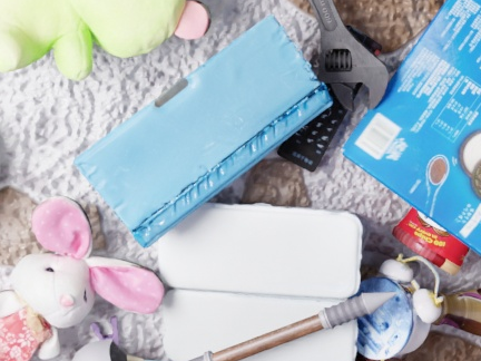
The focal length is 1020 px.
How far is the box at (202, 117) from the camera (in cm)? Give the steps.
Edge pixels: (107, 205), (303, 55)
Actual span ≈ 23.4 cm
Apparent span = sqrt((303 - 107)^2 + (205 - 55)^2) = 247 px
Distance from the camera = focal length * actual span / apparent span = 1020 * 23.4 / 247 = 96.6 cm
